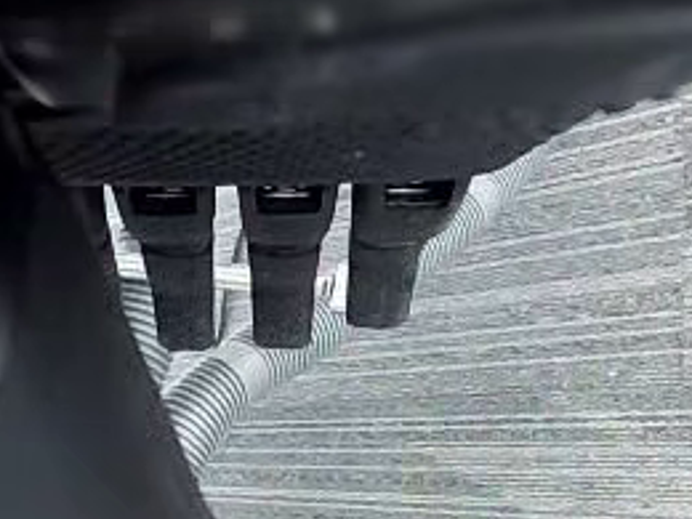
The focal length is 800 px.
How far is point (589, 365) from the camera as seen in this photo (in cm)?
63.9

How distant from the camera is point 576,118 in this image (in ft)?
0.24

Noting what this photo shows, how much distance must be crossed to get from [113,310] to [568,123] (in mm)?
43

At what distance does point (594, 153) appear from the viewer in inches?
26.42

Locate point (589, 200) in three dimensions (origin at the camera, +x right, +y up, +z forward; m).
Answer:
(0.182, 0.041, 0.667)

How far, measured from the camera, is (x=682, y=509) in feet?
1.92

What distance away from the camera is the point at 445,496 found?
2.213 ft

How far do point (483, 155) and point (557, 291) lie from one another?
1.948 feet

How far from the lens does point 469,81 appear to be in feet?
0.21

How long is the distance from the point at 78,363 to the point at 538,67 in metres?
0.04

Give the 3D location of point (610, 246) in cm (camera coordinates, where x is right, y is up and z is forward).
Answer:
(19.5, 0.6, 65.0)

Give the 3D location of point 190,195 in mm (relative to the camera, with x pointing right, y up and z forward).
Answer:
(-23, 9, 117)

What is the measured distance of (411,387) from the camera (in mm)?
713

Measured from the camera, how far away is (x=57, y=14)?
0.169 ft

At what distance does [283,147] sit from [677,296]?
58.7cm

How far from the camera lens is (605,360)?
63.4 centimetres

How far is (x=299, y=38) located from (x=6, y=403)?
0.098 ft

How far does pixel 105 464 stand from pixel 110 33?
1.14 inches
